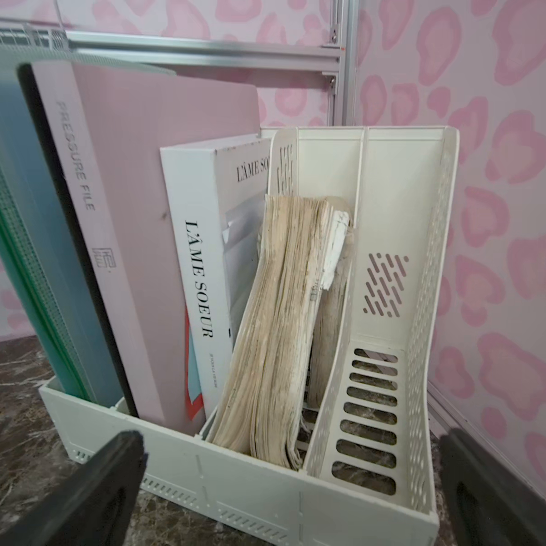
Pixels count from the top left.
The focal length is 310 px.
How much lateral travel brings the tool tip in line with the storage box at [305, 507]?
Answer:
right: 1.3 centimetres
how far ahead along the gripper direction is the storage box at [305, 507]
(A) 1.3 centimetres (B) 2.8 centimetres (C) 0.6 centimetres (D) 5.9 centimetres
Answer:
(D) 5.9 centimetres
